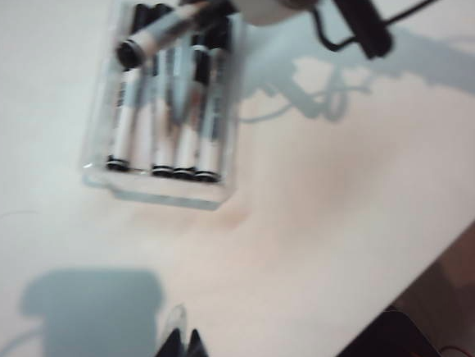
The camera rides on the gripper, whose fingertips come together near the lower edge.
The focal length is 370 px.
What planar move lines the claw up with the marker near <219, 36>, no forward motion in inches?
It needs 0.2 inches to the right and 1.8 inches up.
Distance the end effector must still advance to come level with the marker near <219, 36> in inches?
Looks like 10.0 inches.
